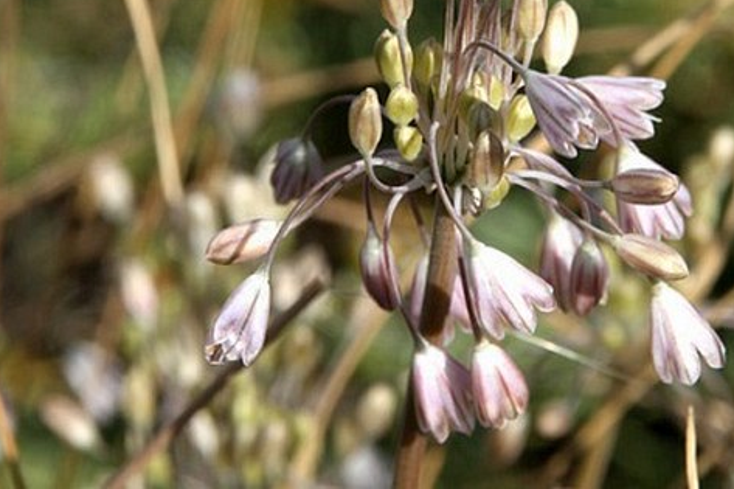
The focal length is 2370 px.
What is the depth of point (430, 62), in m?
0.17
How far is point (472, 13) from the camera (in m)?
0.16
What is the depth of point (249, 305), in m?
0.16
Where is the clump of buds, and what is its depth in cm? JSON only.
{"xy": [492, 97], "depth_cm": 16.4}
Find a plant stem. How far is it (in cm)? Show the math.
Position in the image: (432, 334)
Edge pixels: (404, 486), (444, 204)
Span in the image = √((444 − 404)² + (486 − 204)²) = 285 px
Physical span ≈ 2.0 cm
Depth = focal length × physical span ÷ span in the image = 2370 × 2.0 ÷ 285 = 16.6 cm
